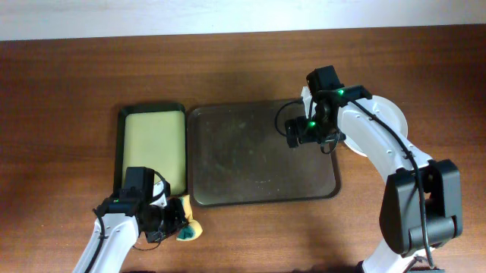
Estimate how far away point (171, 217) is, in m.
0.765
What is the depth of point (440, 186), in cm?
48.9
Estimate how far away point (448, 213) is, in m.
0.469
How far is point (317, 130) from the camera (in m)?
0.761
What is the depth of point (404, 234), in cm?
46.5
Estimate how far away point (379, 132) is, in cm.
53.8
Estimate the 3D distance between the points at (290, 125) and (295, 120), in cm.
1.9
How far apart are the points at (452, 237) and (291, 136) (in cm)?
39.7
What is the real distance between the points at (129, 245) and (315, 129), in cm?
44.2
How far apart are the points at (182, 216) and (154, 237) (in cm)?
8.2
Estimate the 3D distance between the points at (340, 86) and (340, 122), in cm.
11.0
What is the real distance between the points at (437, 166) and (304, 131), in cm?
35.5
